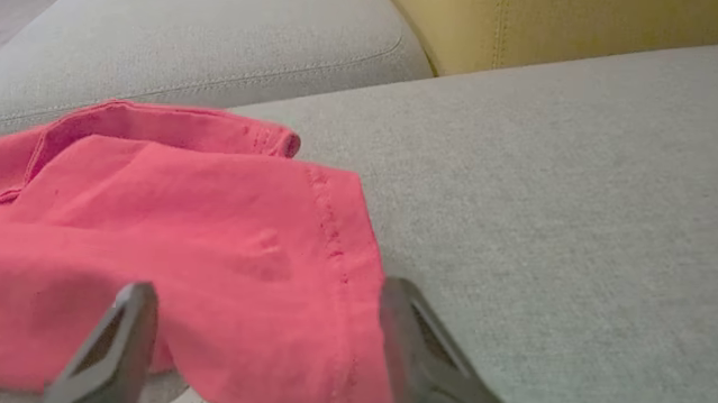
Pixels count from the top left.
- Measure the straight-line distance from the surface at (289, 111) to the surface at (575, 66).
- 18.2 cm
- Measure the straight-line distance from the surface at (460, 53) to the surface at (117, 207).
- 42.9 cm
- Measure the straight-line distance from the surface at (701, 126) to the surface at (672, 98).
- 3.7 cm
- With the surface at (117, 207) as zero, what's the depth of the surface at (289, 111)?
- 13.3 cm
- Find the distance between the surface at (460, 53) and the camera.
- 56.9 cm
